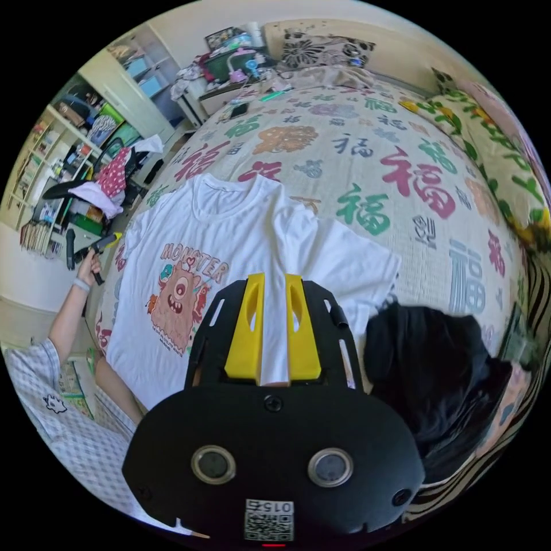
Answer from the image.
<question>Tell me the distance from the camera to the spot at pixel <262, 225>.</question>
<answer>Approx. 332 millimetres</answer>
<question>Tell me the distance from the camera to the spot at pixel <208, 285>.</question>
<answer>Approx. 331 millimetres</answer>
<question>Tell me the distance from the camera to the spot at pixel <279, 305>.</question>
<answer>Approx. 285 millimetres</answer>
